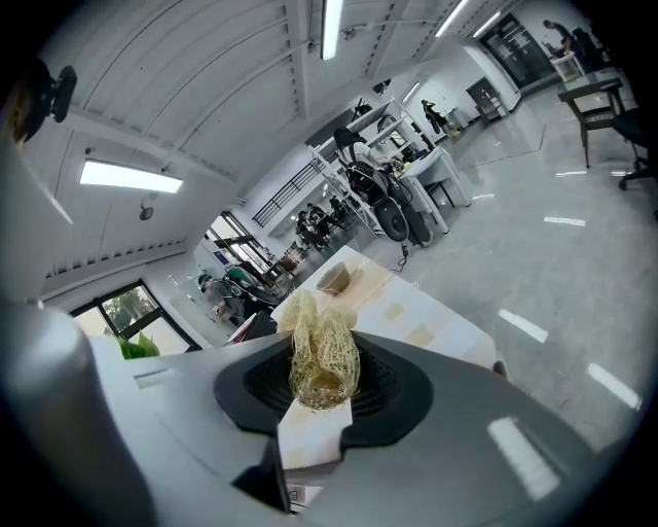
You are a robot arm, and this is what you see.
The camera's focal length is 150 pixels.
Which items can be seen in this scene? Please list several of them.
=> Fibrous mesh object, bowl, tables, chair, ceiling lights, windows, people, gripper
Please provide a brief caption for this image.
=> A wrist-mounted camera looks past a gripper at a table in a spacious workshop with people at work in the background.
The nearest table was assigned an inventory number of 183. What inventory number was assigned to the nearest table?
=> The nearest table was assigned inventory number 183.
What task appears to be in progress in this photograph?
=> Picking up or placing a fibrous object
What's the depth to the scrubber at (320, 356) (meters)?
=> 0.08
